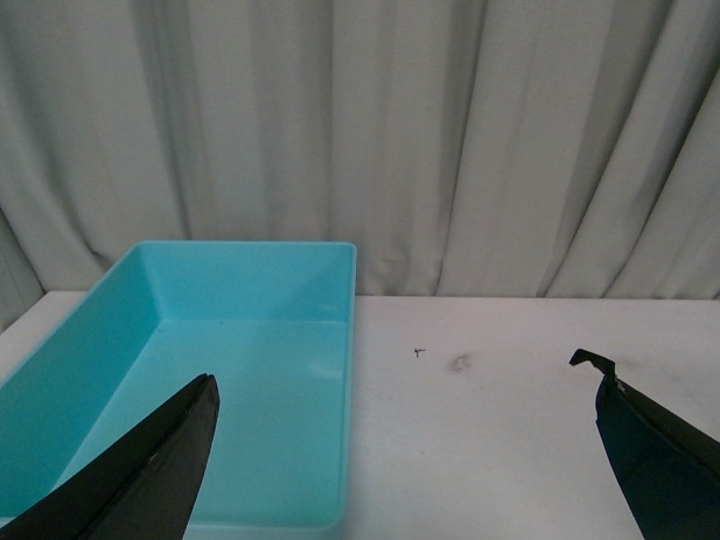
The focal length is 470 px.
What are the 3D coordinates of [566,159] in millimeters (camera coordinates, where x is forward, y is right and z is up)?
(489, 216, 116)

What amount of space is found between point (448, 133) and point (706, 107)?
0.814ft

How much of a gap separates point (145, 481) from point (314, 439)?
1.147 feet

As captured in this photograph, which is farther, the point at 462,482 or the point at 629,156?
the point at 629,156

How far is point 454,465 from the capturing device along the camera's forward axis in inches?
15.31

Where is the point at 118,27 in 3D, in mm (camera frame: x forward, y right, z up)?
(411, -214, 215)

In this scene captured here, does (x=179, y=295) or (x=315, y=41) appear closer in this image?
(x=315, y=41)

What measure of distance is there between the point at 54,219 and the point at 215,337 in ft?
0.756

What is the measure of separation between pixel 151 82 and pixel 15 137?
16.0 centimetres

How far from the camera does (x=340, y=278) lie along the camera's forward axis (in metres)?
0.517

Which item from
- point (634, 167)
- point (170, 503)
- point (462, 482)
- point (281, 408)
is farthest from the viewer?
point (634, 167)

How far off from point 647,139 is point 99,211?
600 mm

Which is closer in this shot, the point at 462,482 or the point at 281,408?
the point at 462,482

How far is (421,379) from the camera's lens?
475 millimetres

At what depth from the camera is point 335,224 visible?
21.14 inches

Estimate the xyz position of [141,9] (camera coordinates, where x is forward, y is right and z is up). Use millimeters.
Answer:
(411, -193, 230)

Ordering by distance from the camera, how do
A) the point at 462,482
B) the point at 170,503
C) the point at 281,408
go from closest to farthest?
the point at 170,503
the point at 462,482
the point at 281,408

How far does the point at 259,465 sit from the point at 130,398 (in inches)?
6.25

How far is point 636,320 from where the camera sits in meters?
0.575

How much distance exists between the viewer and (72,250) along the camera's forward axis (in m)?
0.556

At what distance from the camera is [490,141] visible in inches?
18.74

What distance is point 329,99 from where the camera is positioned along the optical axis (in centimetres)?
46.5

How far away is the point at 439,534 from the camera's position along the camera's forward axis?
0.338 meters
